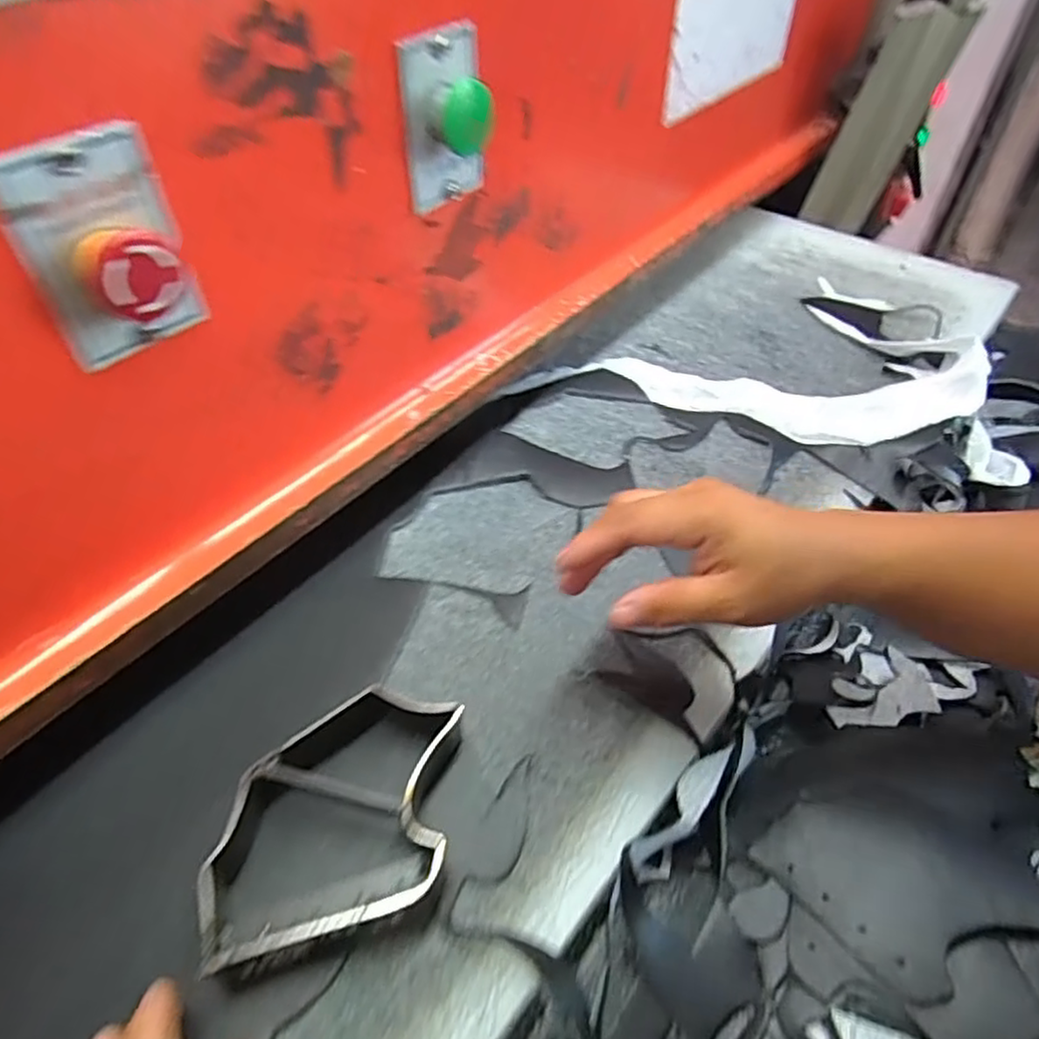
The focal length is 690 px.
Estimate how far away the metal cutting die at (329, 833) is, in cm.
34.7
